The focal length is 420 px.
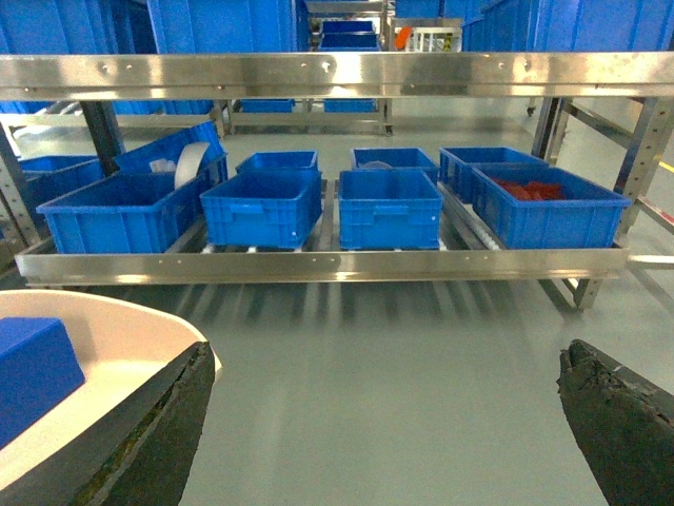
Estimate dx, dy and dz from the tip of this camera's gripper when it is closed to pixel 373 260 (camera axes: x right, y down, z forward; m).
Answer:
(0.079, -0.027, 1.186)

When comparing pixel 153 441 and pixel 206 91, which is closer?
pixel 153 441

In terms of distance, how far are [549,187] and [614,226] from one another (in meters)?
0.389

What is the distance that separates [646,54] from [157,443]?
1.317m

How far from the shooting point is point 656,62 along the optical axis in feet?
3.344

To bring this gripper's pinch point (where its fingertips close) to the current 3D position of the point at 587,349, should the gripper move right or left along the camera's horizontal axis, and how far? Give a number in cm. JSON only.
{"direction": "right", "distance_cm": 6.1}

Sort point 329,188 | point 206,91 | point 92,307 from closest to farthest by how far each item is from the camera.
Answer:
point 92,307, point 206,91, point 329,188

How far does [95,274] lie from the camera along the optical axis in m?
1.295

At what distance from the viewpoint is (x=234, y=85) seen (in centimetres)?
100.2

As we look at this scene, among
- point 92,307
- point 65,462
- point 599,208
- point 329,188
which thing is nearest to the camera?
point 65,462

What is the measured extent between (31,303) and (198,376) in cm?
24.5

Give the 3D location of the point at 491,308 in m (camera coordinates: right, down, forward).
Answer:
(0.561, 0.175, 1.612)

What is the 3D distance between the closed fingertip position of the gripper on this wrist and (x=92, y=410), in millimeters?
218

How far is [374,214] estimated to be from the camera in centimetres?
129.8

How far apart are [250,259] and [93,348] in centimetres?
101.4

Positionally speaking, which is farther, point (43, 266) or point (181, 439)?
point (43, 266)

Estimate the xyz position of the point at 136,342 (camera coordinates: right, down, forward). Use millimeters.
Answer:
(-134, 51, 271)

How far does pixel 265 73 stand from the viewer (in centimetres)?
99.0

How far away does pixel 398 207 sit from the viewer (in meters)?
1.278

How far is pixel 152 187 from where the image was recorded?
1.645 meters

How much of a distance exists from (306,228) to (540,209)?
73.6cm

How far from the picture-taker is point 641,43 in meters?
1.014

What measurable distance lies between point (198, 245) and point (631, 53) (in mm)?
1321

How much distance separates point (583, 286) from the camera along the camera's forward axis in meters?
1.575

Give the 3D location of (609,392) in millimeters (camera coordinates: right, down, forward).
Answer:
(51, 25, 81)

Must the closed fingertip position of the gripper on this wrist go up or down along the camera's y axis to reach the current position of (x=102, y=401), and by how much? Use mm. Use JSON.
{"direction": "down", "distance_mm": 59}

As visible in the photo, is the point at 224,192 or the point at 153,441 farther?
the point at 224,192
